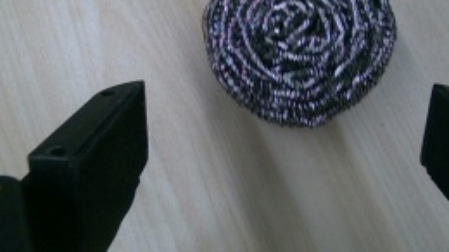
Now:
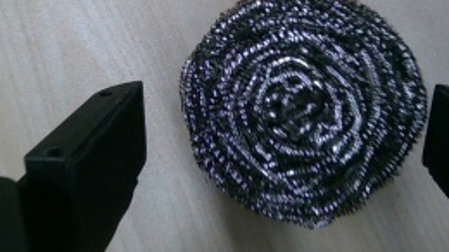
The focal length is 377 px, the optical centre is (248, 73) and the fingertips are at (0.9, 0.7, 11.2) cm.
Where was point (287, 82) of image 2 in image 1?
[287, 9]
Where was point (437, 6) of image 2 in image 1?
out of view
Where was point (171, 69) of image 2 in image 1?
[191, 26]
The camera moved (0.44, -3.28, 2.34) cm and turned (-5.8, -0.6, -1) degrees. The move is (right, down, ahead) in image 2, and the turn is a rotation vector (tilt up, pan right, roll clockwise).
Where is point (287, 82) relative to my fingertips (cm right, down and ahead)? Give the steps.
In image 1: (287, 9)
Lens distortion: small
Without the rotation = (287, 9) rotated by (5.8, 0.6, 1) degrees = (293, -30)
Parallax in y = -30 - 82 = -112 px
Pixels from centre = -30 - 73 = -103 px
Depth = (focal length * move down - pixels from centre * move ahead) / parallax = (377 * (-3.28) - (-103) * 2.34) / (-112) = (-1236.56 - (-241.02)) / (-112) = -995.54 / (-112) = 8.9 cm
Right of the camera = (x - centre x) * depth / focal length = (287 - 248) * 8.9 / 377 = 0.9 cm
Down from the camera = (y - centre y) * depth / focal length = (82 - 73) * 8.9 / 377 = 0.2 cm
Offset = (right, down, depth) - fingertips = (0.9, 0.2, 8.9) - (0.9, 0.7, 11.2) = (0.0, -0.5, -2.3) cm
If I closed now, would that point be between the fingertips? maybe
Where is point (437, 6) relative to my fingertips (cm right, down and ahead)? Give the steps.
In image 1: out of view, so can't triangulate
Depth: about 12.2 cm
Right of the camera = (x - centre x) * depth / focal length = (437 - 248) * 12.2 / 377 = 6.1 cm
Down from the camera = (y - centre y) * depth / focal length = (6 - 73) * 12.2 / 377 = -2.2 cm
Offset = (right, down, depth) - fingertips = (6.1, -2.2, 12.2) - (0.9, 0.7, 11.2) = (5.2, -2.9, 1.0) cm
If I closed now, would that point be between the fingertips? no
